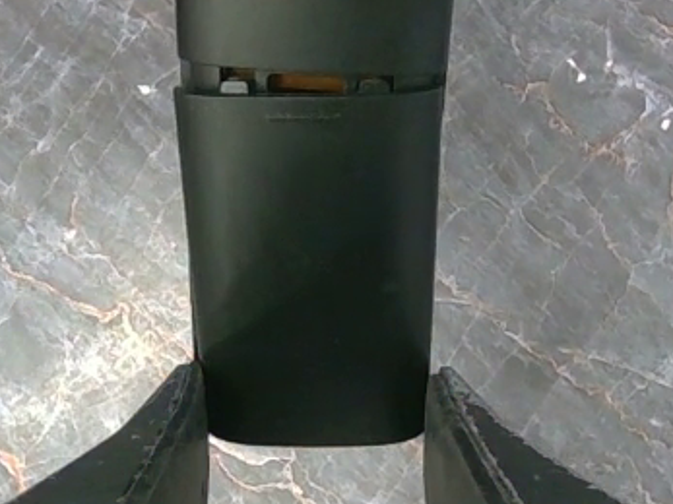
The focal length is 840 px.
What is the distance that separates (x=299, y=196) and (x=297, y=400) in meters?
0.04

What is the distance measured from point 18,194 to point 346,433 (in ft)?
0.69

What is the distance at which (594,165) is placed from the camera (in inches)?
10.92

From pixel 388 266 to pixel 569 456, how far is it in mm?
162

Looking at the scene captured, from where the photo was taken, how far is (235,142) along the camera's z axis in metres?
0.12

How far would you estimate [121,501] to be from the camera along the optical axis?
0.279ft

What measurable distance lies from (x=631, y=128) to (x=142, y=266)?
172 millimetres

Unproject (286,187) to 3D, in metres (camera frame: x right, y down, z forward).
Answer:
(-0.007, -0.010, 0.125)

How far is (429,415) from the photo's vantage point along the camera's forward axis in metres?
0.13

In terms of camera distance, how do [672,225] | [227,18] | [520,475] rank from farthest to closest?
[672,225], [227,18], [520,475]

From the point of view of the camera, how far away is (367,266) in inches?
5.14

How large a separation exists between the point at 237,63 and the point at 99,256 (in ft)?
0.64

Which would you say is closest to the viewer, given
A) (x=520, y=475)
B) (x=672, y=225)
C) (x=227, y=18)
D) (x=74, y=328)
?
(x=520, y=475)

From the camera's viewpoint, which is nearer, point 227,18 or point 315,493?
point 227,18

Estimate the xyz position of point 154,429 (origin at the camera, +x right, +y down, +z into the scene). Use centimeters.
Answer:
(-2.4, 2.3, 10.9)

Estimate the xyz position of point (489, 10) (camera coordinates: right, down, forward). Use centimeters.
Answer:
(5.2, -8.2, 29.0)

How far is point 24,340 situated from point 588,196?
0.20 metres

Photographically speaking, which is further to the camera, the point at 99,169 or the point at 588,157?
the point at 99,169

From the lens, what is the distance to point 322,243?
0.13 m

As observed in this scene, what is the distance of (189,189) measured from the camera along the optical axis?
0.13m

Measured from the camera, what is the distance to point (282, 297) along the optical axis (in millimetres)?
132

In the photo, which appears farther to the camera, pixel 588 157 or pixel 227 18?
pixel 588 157

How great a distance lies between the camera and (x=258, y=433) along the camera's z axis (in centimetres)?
14.0
